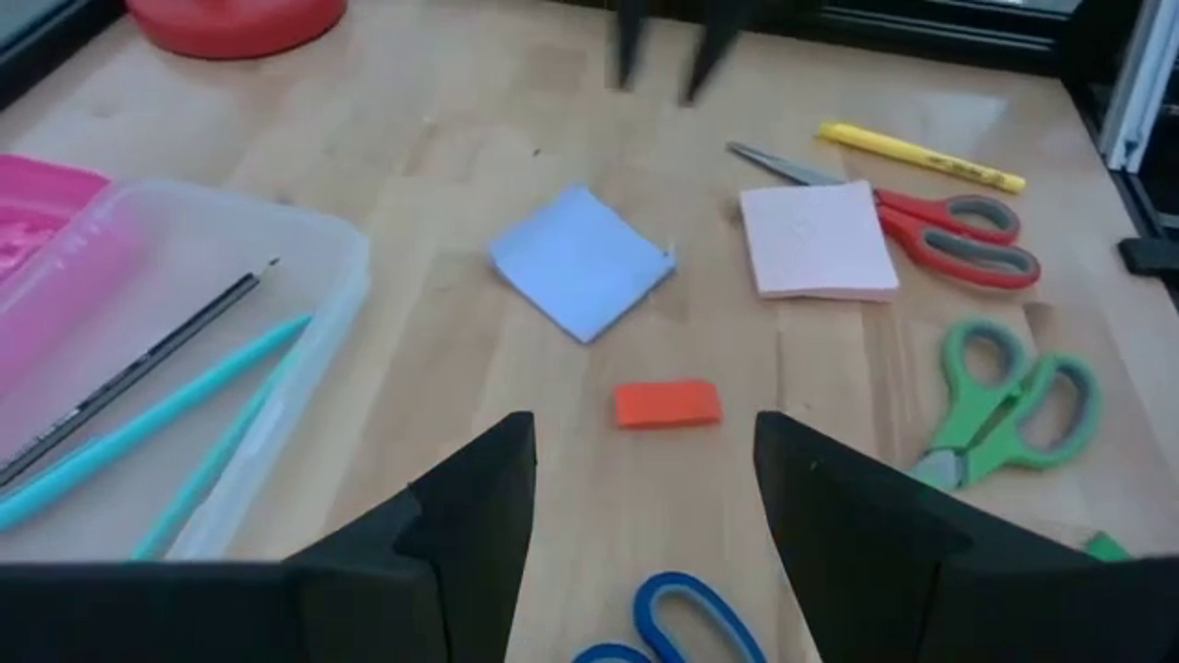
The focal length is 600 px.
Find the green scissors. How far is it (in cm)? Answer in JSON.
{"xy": [980, 442], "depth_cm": 27.5}
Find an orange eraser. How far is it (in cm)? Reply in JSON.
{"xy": [682, 402], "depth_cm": 27.8}
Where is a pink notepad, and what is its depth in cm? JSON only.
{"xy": [813, 223], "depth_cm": 34.1}
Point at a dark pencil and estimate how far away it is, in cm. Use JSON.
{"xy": [129, 376], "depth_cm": 26.4}
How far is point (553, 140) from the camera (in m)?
0.389
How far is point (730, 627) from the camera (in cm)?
22.3
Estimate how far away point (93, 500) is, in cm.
23.9
